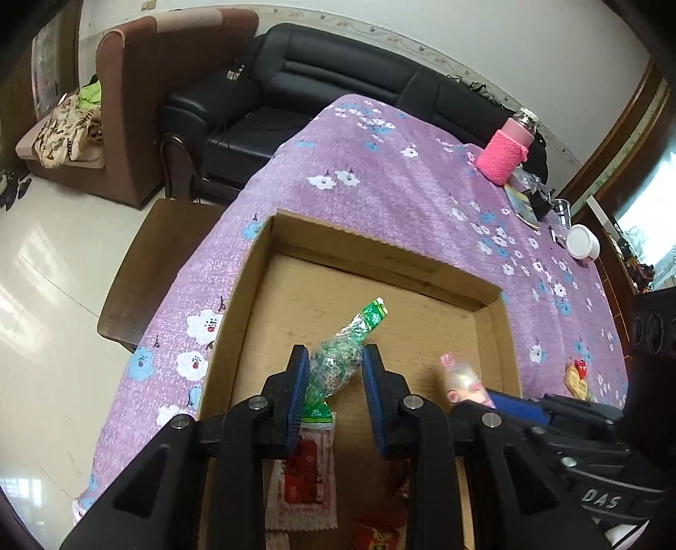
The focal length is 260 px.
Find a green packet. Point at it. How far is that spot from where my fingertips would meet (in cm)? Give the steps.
Where the fingertips would meet: at (335, 352), depth: about 13.1 cm
Green packet: at (342, 360), depth: about 11.2 cm
Forward = object depth - fingertip depth = 11.2 - 13.1 = -1.9 cm
Right of the fingertips: about 0.3 cm
Down from the fingertips: about -0.1 cm
Total distance = sqrt(forward^2 + right^2 + down^2) = sqrt((-1.9)^2 + 0.3^2 + (-0.1)^2) = 1.9 cm
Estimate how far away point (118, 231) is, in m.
0.919
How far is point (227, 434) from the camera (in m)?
0.061
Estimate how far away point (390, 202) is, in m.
0.265
